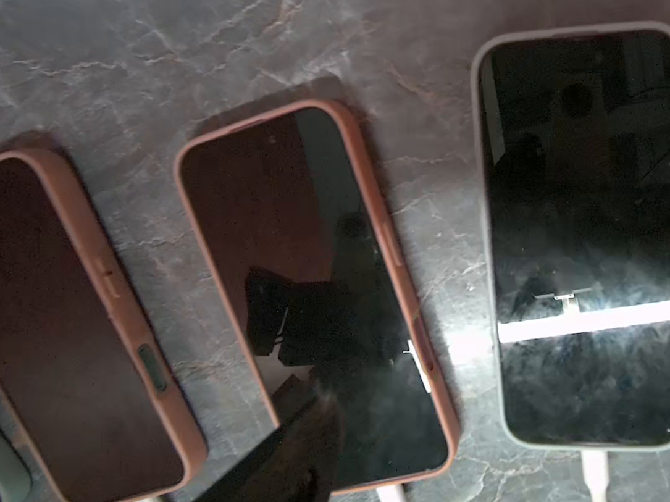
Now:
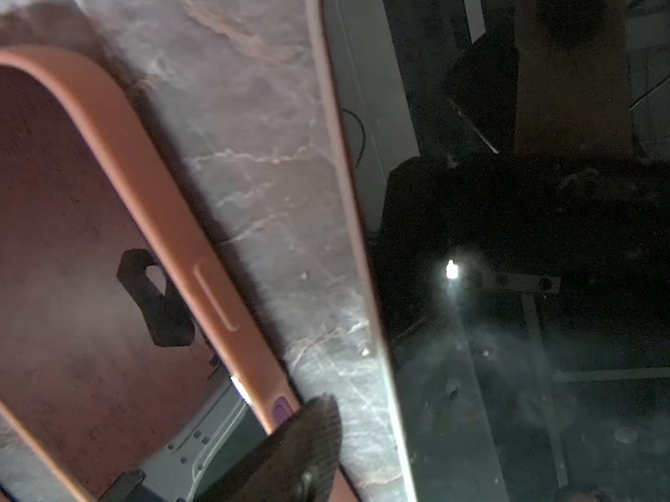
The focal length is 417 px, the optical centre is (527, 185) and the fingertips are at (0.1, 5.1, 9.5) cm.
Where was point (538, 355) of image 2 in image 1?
[585, 270]
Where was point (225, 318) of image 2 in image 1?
[396, 258]
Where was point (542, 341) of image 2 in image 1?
[587, 260]
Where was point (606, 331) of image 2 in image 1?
[627, 249]
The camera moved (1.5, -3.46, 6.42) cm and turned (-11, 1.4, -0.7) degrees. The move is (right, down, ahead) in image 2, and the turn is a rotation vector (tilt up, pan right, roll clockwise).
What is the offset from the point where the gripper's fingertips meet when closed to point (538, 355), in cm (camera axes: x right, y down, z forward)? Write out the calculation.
In image 1: (585, 270)
Lens distortion: small
Without the rotation = (585, 270) rotated by (11, -1.4, 0.7) degrees = (573, 189)
Parallax in y = 189 - 355 = -166 px
Pixels from centre = 189 - 185 = 4 px
Depth = (focal length * move down - pixels from centre * move ahead) / parallax = (417 * (-3.46) - 4 * 6.42) / (-166) = (-1442.82 - 25.68) / (-166) = -1468.5 / (-166) = 8.8 cm
Right of the camera ≈ 0.2 cm
Down from the camera ≈ 3.4 cm
Offset = (right, down, depth) - fingertips = (0.2, 3.4, 8.8) - (0.1, 5.1, 9.5) = (0.1, -1.7, -0.7) cm
Would the fingertips close on that exact spot? no
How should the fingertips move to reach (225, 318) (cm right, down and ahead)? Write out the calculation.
In image 1: (396, 258)
Lens distortion: small
Without the rotation = (396, 258) rotated by (11, -1.4, 0.7) degrees = (386, 176)
Parallax in x = 386 - 225 = 161 px
Pixels from centre = 386 - 527 = -141 px
Depth = (focal length * move right - pixels from centre * move ahead) / parallax = (417 * 1.5 - (-141) * 6.42) / 161 = (625.5 - (-905.22)) / 161 = 1530.72 / 161 = 9.5 cm
Right of the camera = (x - centre x) * depth / focal length = (225 - 527) * 9.5 / 417 = -6.9 cm
Down from the camera = (y - centre y) * depth / focal length = (318 - 185) * 9.5 / 417 = 3.0 cm
Offset = (right, down, depth) - fingertips = (-6.9, 3.0, 9.5) - (0.1, 5.1, 9.5) = (-7.0, -2.1, 0.0) cm
Would the fingertips close on that exact spot? no
